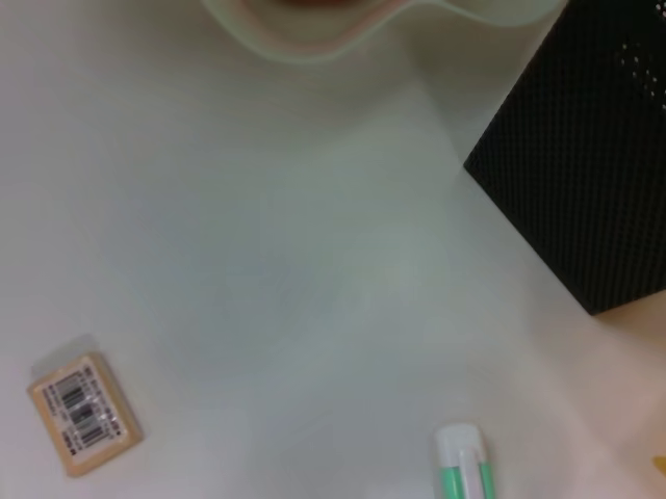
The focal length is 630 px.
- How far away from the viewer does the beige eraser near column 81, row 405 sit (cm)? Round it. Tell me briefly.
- The z-distance from the camera to the beige eraser near column 81, row 405 is 20 centimetres.
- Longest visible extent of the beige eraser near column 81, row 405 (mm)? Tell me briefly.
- The longest measurement of the beige eraser near column 81, row 405 is around 33 millimetres.
